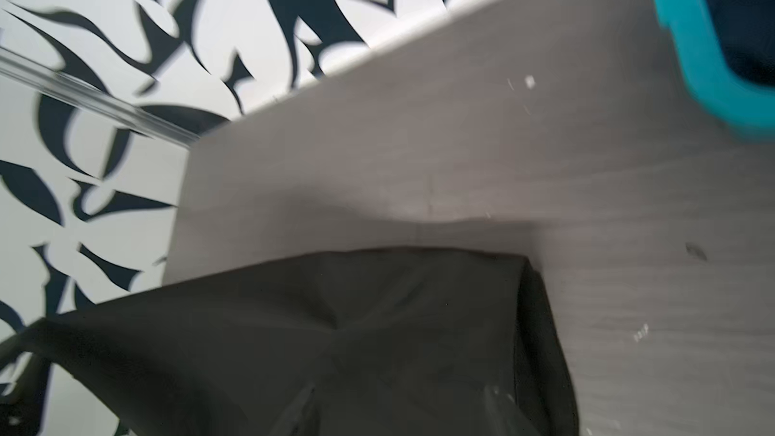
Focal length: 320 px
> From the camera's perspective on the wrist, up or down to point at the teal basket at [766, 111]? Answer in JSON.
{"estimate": "up"}
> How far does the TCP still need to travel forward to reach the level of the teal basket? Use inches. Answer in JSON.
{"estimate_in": 2.7}
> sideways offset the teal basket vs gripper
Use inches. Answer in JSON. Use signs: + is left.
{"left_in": -5.7}
